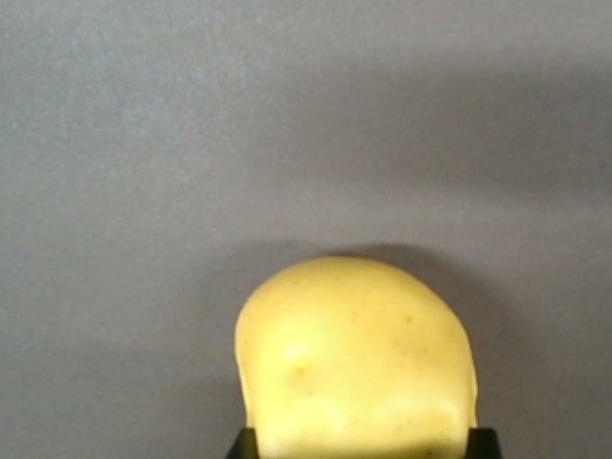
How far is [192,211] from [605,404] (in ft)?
0.36

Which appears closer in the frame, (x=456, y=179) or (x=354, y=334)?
(x=354, y=334)

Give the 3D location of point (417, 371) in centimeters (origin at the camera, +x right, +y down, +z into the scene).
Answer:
(2.2, 2.8, 13.9)

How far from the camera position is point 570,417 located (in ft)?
0.56

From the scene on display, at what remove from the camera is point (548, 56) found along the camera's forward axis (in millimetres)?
156

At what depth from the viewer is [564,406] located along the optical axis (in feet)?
0.56

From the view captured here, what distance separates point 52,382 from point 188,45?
9.0cm

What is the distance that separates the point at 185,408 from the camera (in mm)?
184

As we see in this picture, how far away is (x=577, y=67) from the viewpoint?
155 mm

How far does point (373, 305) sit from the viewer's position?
14.4 cm

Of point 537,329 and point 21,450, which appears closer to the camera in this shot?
point 537,329

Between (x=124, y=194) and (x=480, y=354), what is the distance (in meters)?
0.09

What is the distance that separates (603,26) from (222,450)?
0.14 metres

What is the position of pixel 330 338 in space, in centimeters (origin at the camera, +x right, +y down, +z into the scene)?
(0.5, 2.1, 14.1)

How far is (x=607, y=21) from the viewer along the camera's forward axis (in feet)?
0.50

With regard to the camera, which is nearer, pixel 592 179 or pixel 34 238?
pixel 592 179

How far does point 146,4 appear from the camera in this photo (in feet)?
0.55

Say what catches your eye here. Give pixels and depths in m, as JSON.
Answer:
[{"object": "small oblong yellow-orange potato", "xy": [354, 406], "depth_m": 0.137}]
